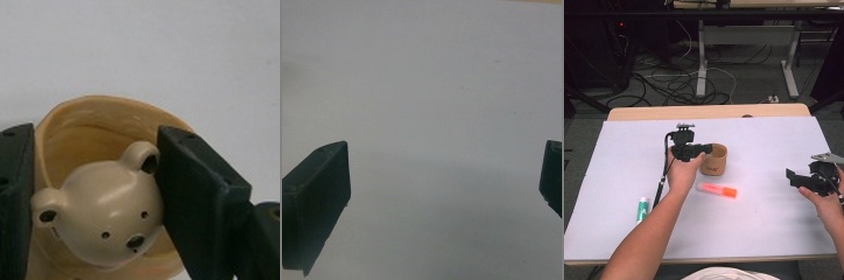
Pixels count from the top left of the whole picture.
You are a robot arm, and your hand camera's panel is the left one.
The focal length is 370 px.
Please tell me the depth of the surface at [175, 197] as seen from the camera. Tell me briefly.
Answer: The estimated depth of the surface at [175, 197] from the camera is 101 mm.
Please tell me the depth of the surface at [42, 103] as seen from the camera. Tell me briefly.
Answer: The estimated depth of the surface at [42, 103] from the camera is 220 mm.
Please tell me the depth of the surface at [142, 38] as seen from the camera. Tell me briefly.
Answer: The estimated depth of the surface at [142, 38] from the camera is 297 mm.
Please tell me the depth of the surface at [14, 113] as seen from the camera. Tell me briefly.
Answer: The estimated depth of the surface at [14, 113] from the camera is 206 mm.
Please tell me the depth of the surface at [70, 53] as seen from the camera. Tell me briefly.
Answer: The estimated depth of the surface at [70, 53] from the camera is 250 mm.
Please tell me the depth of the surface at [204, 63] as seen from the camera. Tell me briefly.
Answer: The estimated depth of the surface at [204, 63] from the camera is 323 mm.
